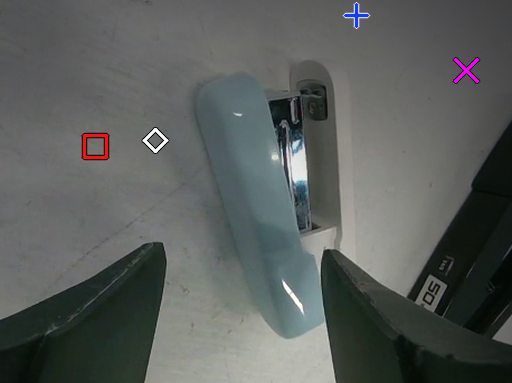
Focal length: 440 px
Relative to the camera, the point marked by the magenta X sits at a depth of 21.9 cm.
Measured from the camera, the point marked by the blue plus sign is 18.2 cm away.
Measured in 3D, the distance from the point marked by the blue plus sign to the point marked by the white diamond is 9.7 cm.
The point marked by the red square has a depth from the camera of 14.7 cm.
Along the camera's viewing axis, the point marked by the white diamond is 15.6 cm out.
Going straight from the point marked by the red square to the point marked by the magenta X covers 17.9 cm.
